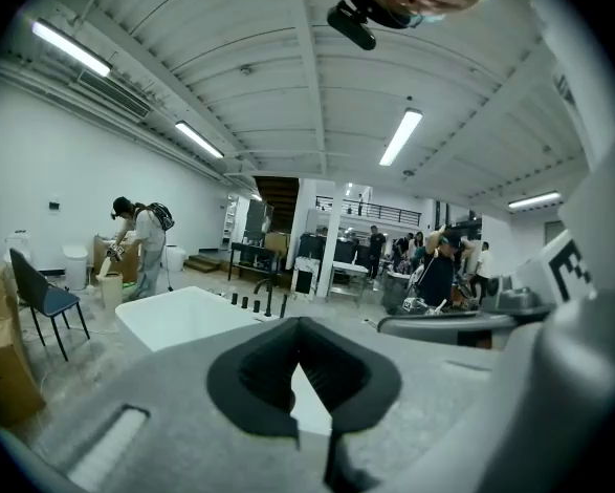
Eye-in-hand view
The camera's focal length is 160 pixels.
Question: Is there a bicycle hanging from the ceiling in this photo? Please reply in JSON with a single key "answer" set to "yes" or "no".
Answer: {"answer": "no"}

Question: The spot at column 193, row 191: more than 1.6 m from the lens or not? Format: JSON
Answer: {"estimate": true}

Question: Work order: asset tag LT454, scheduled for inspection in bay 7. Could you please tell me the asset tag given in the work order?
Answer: The asset tag is LT454.

Question: the spot at column 300, row 268 vs the spot at column 192, row 321, which is further away
Format: JSON
Answer: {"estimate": "spot at column 300, row 268"}

Question: The spot at column 329, row 266 — depth in m? Format: JSON
Answer: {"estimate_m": 3.28}

Question: Would you say the spot at column 179, row 316 sits under 2 m away from the camera? Format: JSON
Answer: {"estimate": true}

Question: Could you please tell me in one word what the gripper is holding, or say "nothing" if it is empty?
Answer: Nothing

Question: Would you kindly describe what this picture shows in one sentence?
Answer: A wide-angle view from a gripper shows a large white-walled indoor space with long ceiling lights, a dark chair on the left, a white table, and several people standing in the background.

